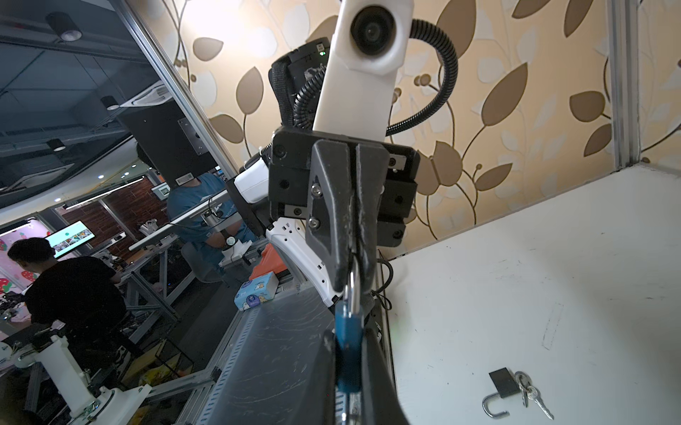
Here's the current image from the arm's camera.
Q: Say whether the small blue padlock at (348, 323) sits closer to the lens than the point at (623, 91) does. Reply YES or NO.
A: YES
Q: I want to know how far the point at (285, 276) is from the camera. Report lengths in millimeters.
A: 954 mm
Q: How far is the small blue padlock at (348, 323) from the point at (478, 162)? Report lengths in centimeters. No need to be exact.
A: 73 cm
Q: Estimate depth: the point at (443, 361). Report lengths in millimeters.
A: 437 mm
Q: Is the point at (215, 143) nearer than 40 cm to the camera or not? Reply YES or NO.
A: NO
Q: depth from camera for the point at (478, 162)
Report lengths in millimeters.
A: 693 mm
